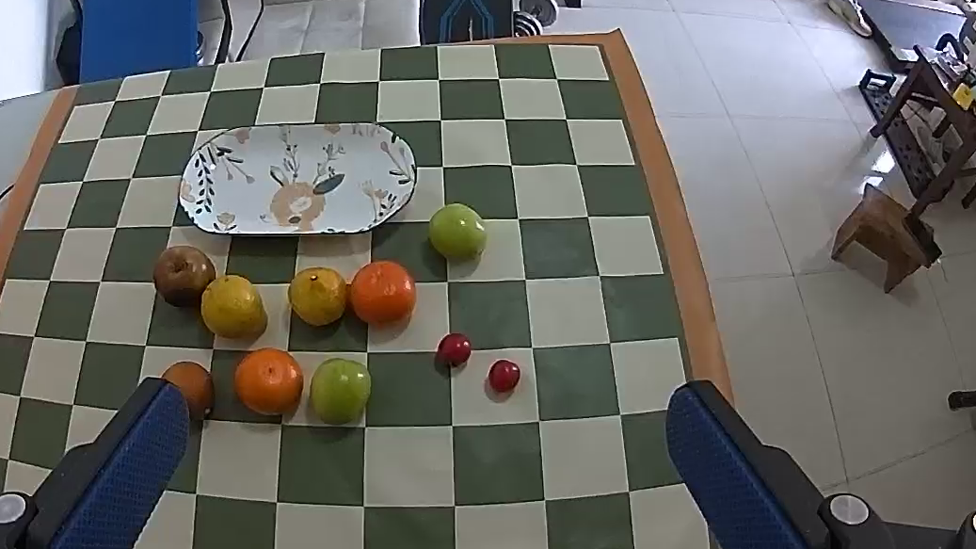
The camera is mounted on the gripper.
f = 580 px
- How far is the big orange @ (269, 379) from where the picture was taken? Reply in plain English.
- Measured from the camera, the big orange @ (269, 379) is 48.2 cm away.
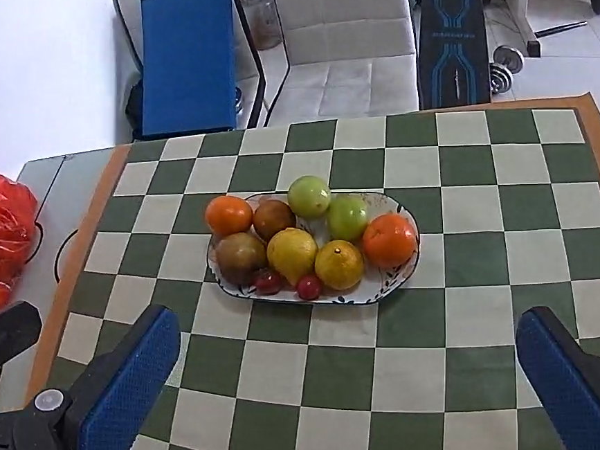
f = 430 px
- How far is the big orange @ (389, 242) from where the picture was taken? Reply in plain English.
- Measured from the camera, the big orange @ (389, 242) is 47.4 cm away.
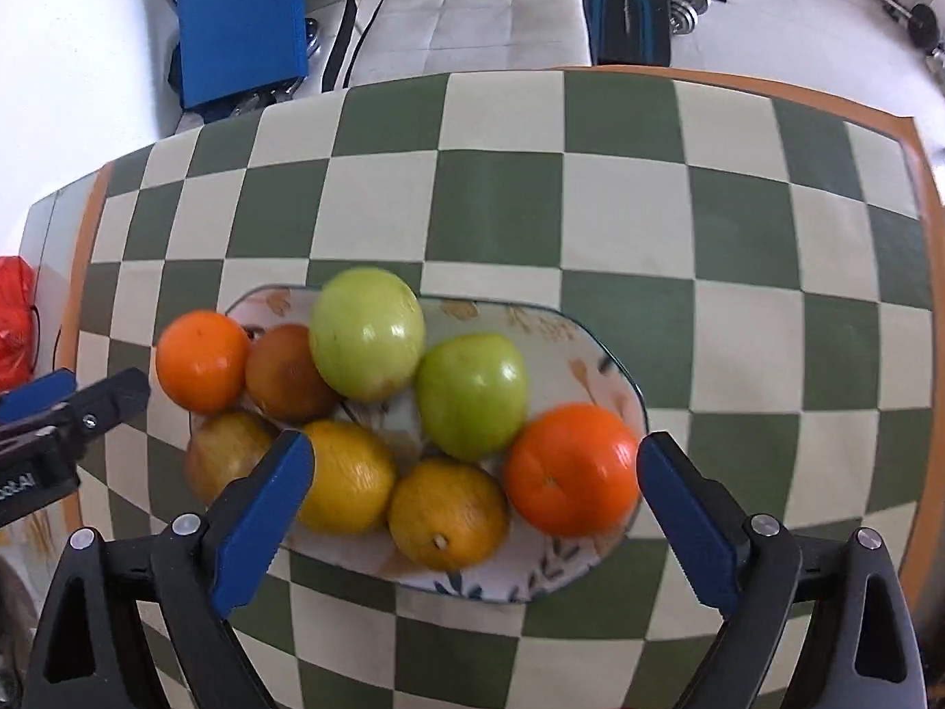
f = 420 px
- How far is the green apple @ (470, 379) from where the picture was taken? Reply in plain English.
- Measured from the camera, the green apple @ (470, 379) is 17.5 cm away.
